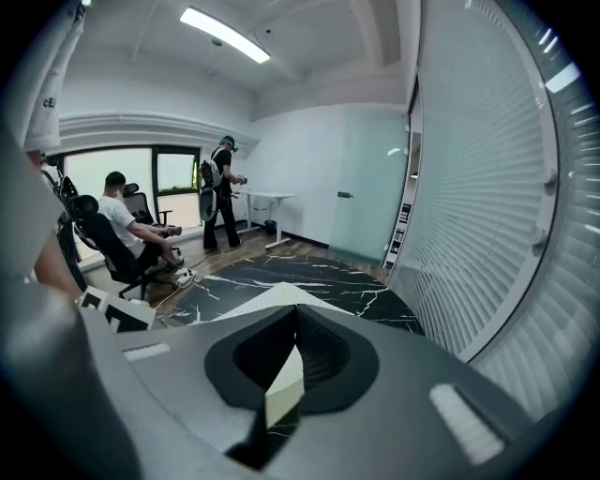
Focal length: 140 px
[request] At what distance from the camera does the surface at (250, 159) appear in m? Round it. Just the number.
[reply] 2.8
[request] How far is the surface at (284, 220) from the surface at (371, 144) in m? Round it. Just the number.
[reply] 1.9
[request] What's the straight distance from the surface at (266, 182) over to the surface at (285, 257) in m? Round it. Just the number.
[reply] 2.4
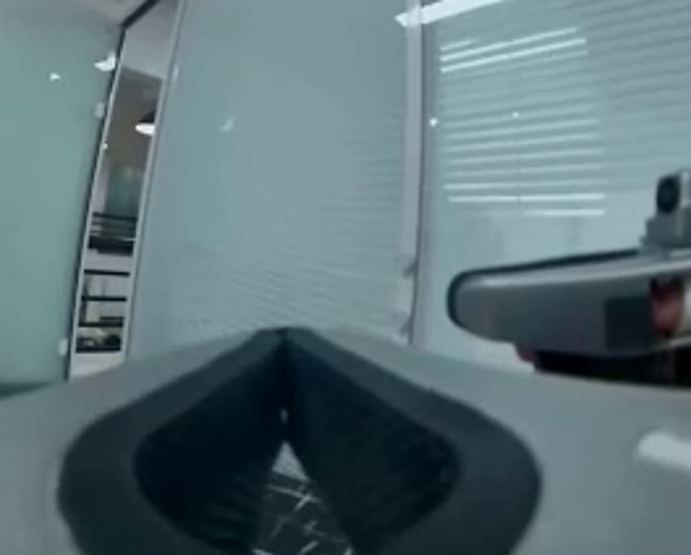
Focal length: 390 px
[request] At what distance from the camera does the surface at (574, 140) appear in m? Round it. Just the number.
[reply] 0.5
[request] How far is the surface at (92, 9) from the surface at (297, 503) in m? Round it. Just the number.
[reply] 2.4
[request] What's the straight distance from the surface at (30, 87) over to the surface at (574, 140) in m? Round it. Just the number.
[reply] 2.2
